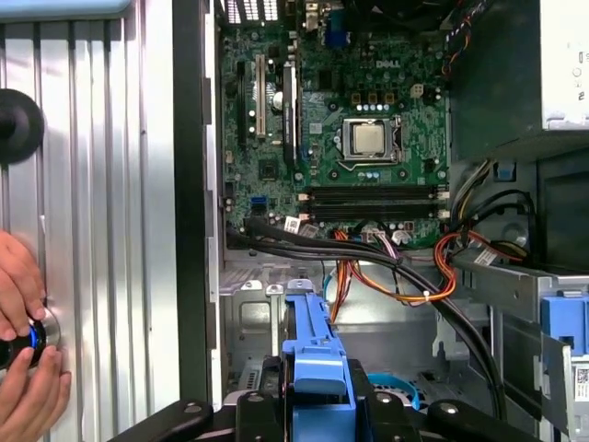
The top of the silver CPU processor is 0.020 meters above the tabletop.
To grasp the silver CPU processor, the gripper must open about 0.064 meters.
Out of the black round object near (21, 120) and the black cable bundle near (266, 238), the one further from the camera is the black round object.
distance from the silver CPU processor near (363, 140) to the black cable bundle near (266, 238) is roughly 0.153 meters
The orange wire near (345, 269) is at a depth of 0.342 meters.
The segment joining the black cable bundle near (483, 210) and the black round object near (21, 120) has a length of 0.529 meters.
